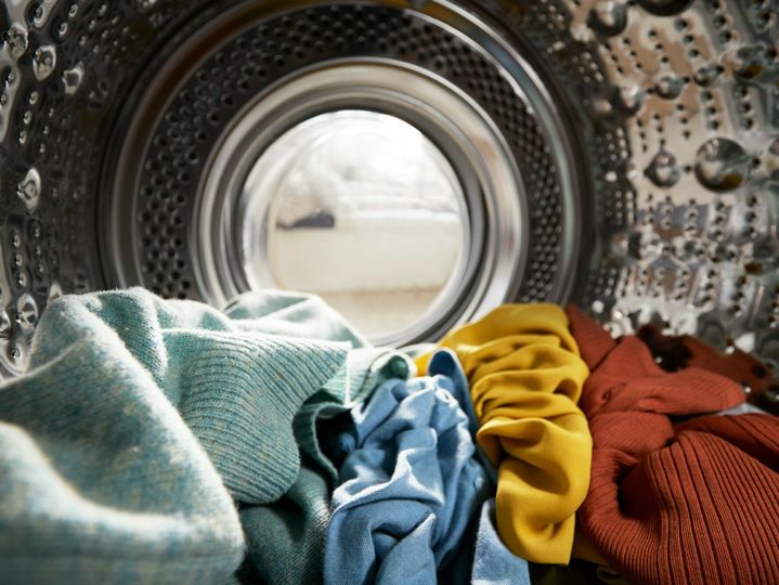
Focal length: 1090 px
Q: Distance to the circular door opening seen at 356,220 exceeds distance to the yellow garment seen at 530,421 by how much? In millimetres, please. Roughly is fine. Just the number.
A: 366
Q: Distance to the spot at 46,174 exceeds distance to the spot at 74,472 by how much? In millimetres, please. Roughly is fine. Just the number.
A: 270
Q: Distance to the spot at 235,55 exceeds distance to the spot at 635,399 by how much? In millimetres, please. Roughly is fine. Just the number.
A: 154
